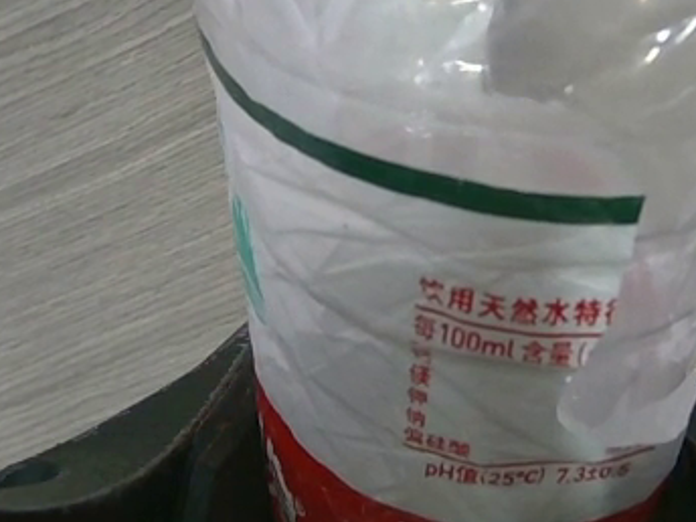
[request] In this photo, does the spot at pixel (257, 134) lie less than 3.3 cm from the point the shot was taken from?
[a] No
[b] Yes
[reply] [a]
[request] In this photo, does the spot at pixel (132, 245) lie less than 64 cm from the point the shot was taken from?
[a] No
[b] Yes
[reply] [b]
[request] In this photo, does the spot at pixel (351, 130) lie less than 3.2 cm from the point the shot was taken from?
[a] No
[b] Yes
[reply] [a]
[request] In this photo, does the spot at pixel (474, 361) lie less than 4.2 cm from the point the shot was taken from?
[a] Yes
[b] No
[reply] [b]
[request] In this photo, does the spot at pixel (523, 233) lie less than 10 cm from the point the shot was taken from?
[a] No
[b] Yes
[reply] [b]
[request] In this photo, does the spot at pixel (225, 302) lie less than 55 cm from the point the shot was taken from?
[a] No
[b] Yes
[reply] [b]
